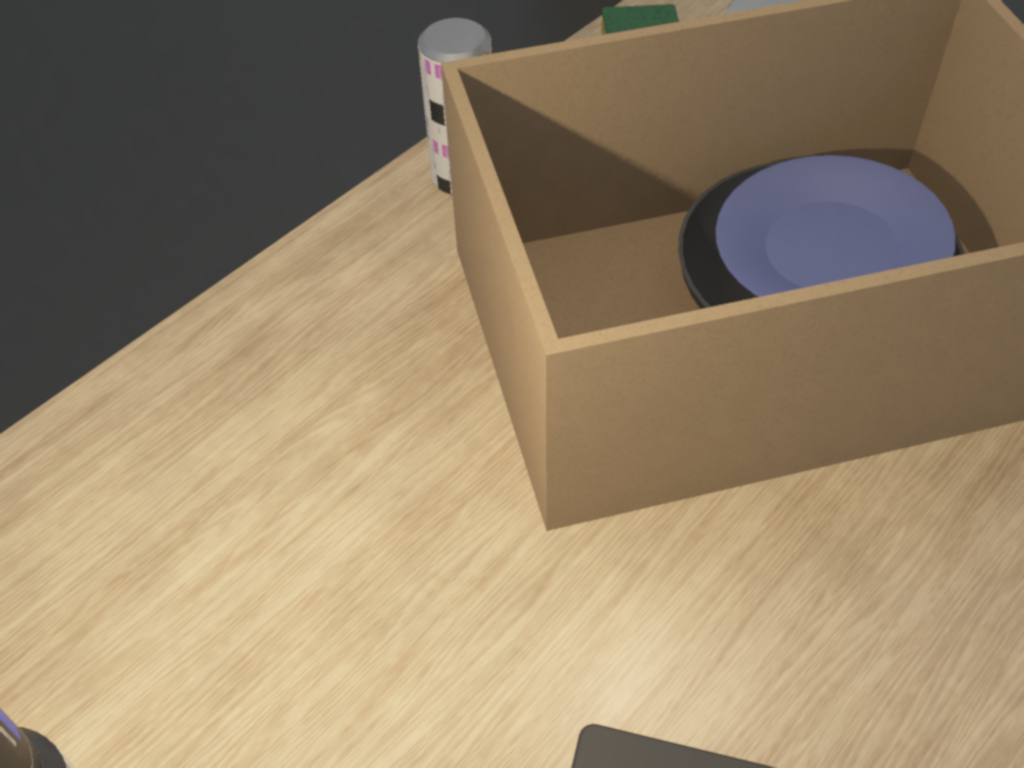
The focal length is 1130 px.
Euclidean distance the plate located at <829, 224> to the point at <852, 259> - 38 mm.
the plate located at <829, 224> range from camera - 810 mm.
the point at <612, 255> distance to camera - 854 mm.
